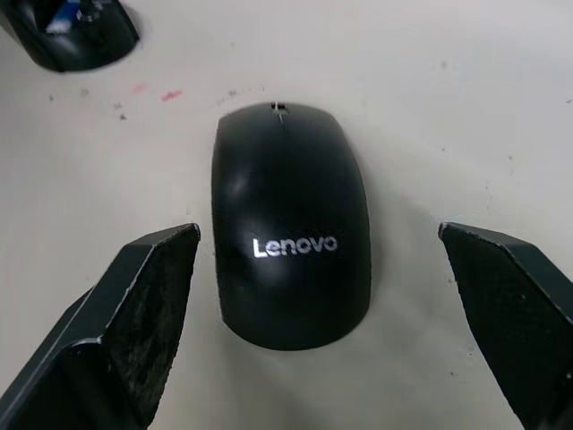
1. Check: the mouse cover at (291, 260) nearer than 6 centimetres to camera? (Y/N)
N.
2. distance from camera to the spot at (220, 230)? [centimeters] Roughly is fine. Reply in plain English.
Around 12 centimetres.
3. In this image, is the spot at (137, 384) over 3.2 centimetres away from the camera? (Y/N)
Y.
